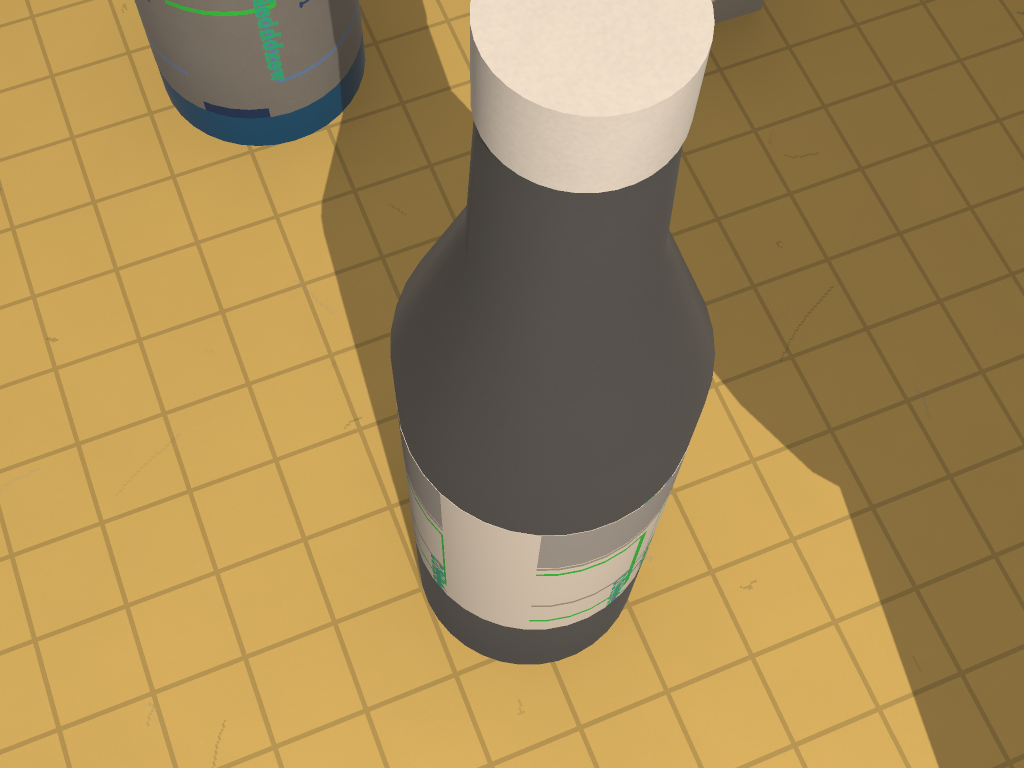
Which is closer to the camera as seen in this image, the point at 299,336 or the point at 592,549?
the point at 592,549

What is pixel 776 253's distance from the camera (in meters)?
0.42

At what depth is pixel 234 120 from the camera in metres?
0.42

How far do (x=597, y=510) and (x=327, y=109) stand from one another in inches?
8.68

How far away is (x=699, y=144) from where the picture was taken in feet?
1.43

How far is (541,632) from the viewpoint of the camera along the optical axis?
0.33m

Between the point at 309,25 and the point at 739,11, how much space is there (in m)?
0.15

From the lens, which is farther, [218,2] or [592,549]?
[218,2]

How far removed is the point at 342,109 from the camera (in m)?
0.43

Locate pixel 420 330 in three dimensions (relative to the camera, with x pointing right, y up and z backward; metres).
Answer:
(-0.016, 0.009, -0.235)

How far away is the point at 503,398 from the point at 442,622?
0.16m

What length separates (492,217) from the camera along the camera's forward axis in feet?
0.63

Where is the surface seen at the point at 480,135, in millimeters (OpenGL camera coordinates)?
(-4, 33, -179)

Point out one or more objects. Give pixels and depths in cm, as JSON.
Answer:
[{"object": "bottle", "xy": [556, 325], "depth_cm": 21.0}]

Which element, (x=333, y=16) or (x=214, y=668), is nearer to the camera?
(x=214, y=668)

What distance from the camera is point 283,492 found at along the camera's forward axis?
38.4 cm

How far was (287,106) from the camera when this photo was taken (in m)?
0.41

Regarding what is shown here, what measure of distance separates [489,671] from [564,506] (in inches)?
5.23
